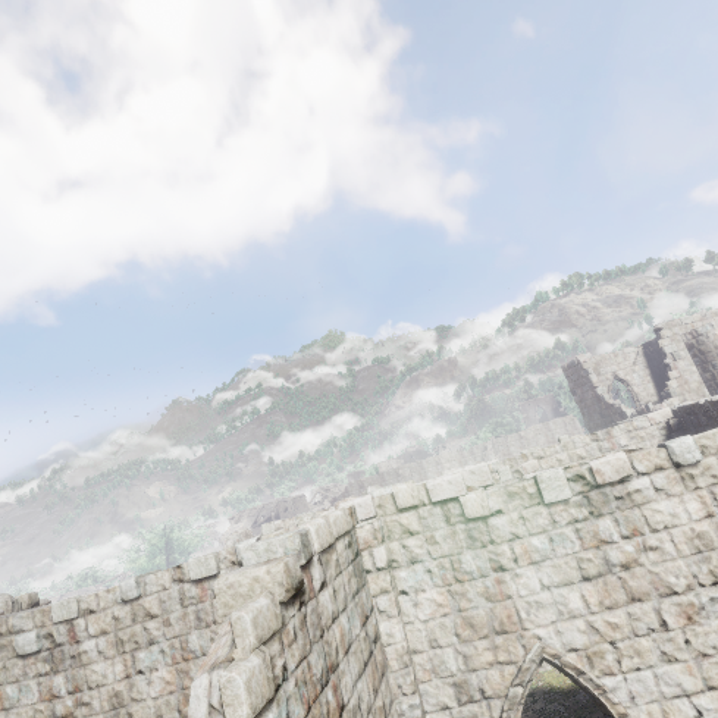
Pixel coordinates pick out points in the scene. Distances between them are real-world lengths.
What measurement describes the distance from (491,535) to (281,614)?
399 cm

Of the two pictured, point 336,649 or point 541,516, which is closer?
point 336,649

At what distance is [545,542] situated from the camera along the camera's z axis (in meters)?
7.18

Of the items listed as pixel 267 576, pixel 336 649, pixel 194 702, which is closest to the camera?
pixel 194 702

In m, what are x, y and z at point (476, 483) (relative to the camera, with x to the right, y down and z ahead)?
(2.04, 2.19, 8.02)

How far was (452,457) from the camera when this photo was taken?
54.5 metres

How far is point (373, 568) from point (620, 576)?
12.1ft

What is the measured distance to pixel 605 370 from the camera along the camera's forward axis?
28.7m

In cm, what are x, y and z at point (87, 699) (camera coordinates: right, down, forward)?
(-489, 619, 847)

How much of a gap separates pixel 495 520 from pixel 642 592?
2.23m

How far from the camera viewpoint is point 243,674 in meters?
3.79

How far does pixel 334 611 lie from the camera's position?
5823mm

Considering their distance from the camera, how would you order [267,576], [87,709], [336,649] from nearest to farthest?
[267,576]
[336,649]
[87,709]

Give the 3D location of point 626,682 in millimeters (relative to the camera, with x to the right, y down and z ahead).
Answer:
(3843, 4669, 6571)

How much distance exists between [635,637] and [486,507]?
2.68 meters

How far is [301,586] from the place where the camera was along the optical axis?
5112 mm

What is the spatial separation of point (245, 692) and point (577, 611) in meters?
5.31

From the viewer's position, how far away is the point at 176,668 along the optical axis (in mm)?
8179

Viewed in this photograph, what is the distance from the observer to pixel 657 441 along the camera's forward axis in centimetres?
1542

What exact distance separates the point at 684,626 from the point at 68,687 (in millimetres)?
10399

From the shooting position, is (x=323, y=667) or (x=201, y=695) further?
(x=323, y=667)

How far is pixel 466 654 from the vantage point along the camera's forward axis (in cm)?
709

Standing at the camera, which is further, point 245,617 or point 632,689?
point 632,689
